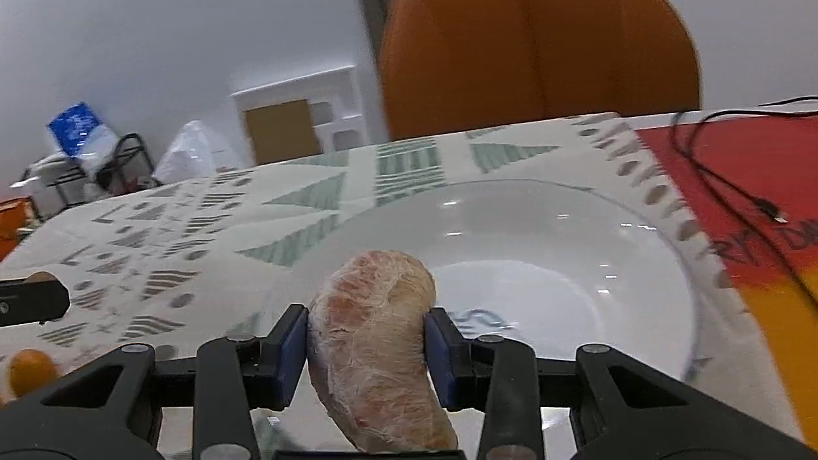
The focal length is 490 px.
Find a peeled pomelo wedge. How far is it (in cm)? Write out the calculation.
Location: (377, 343)
Edges: (309, 364), (422, 348)
Span in the image = √((422 - 309)² + (364 - 348)²) = 114 px
Actual span ≈ 2.8 cm
Distance from the camera = focal length · actual span / span in the image = 490 · 2.8 / 114 = 12.0 cm
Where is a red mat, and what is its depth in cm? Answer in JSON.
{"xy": [760, 166], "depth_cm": 30.6}
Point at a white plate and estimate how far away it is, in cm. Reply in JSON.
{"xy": [642, 270], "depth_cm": 21.2}
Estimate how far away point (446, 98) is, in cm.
64.1
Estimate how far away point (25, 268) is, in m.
0.435
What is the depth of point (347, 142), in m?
1.757
